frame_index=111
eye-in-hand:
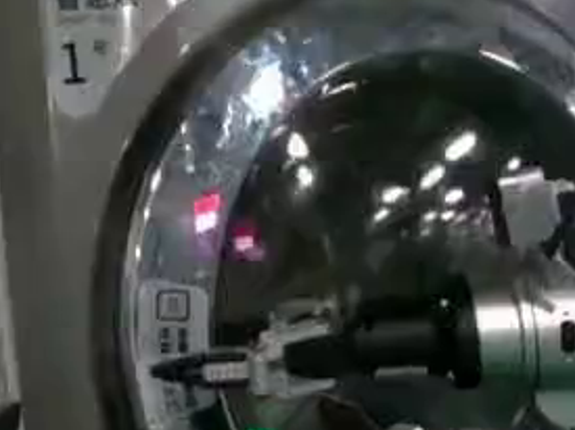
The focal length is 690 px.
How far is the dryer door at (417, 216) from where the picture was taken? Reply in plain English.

Its depth is about 24.9 inches.

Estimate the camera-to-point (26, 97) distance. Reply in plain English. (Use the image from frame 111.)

Estimated at 19.8 inches.

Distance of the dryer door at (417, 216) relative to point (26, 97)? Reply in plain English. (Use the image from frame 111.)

It comes to 13.5 inches.

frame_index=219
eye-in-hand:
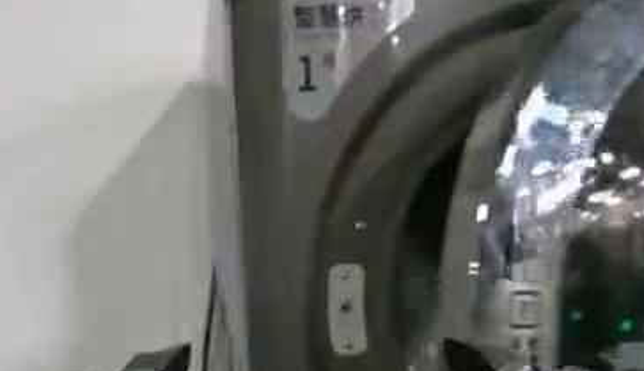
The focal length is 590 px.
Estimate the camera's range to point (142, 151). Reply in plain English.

That's 48.9 inches.

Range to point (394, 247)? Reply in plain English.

22.4 inches, roughly.

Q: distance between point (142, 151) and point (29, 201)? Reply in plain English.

Straight line: 9.9 inches.

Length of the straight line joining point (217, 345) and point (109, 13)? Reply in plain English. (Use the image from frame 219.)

Best guess: 29.3 inches.

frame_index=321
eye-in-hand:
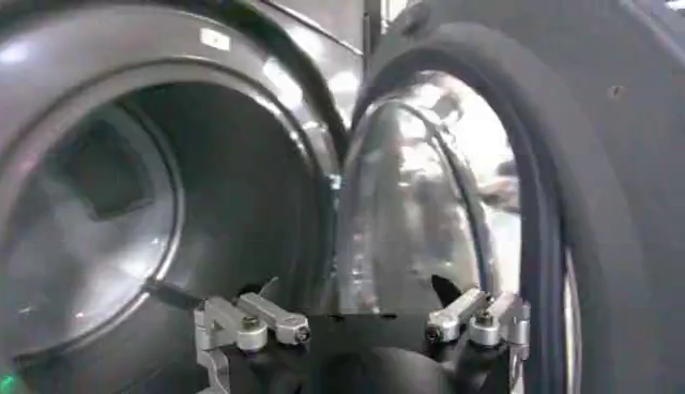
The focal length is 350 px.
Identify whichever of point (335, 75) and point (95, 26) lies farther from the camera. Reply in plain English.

Probably point (335, 75).

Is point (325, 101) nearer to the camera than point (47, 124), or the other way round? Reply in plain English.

Point (47, 124) is nearer the lens.

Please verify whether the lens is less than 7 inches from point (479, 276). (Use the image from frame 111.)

No

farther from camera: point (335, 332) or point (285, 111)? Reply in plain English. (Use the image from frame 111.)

My answer is point (285, 111).

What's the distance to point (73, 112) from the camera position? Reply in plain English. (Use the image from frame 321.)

11.8 inches or so.

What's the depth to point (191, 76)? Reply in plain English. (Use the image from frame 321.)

15.5 inches.

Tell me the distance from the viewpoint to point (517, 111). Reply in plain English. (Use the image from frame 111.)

26.7 inches from the camera.

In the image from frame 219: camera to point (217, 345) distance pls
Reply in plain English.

It's 46.8 inches away.

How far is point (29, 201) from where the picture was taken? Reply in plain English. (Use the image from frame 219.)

I'd estimate 46.3 inches.

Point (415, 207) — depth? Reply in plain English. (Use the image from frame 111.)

24.9 inches or so.

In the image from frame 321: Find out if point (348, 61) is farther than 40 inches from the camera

No

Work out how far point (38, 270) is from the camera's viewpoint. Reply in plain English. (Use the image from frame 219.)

45.8 inches from the camera.

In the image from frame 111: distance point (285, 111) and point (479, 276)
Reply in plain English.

Approximately 8.2 inches.

